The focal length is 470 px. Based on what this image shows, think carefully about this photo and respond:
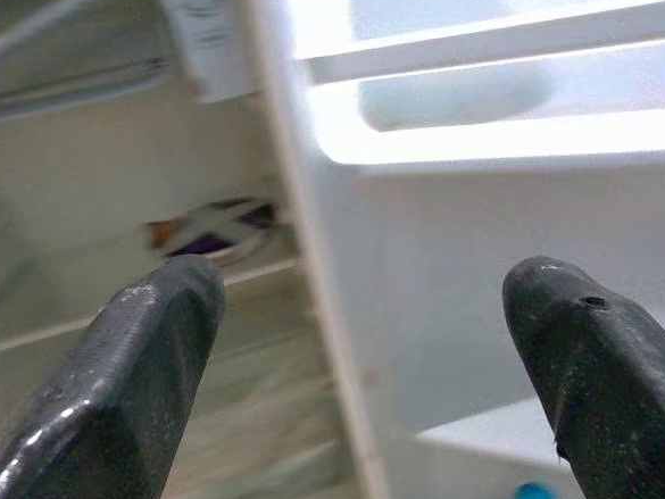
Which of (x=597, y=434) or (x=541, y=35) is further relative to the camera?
(x=541, y=35)

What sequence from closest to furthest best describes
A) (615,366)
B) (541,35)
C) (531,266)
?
(615,366)
(531,266)
(541,35)

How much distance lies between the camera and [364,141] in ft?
0.840

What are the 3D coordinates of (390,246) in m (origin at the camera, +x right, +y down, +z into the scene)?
(0.037, -0.002, 0.296)

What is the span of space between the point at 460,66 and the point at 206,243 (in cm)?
37.3

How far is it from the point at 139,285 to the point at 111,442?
0.091 ft

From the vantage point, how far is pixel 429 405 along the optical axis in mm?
351

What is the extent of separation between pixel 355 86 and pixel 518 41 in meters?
0.086

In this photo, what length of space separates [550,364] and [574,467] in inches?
0.68

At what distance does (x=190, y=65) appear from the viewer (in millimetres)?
404

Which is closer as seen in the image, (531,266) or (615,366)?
(615,366)

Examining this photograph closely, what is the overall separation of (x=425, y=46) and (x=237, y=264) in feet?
1.150

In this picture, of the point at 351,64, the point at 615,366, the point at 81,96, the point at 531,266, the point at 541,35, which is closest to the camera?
the point at 615,366

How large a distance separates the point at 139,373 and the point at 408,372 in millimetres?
301

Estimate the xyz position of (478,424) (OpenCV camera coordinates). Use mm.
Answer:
(106, 127, 330)

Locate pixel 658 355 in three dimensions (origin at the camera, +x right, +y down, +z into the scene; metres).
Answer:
(0.045, 0.015, 0.063)

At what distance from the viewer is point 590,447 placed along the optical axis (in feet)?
0.233

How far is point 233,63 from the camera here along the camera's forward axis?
0.400 m

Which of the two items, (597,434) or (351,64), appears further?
(351,64)

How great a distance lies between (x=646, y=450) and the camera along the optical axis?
0.195ft

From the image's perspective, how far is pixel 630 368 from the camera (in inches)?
2.46

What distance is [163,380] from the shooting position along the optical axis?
0.237 feet

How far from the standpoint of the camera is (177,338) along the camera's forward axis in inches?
3.06
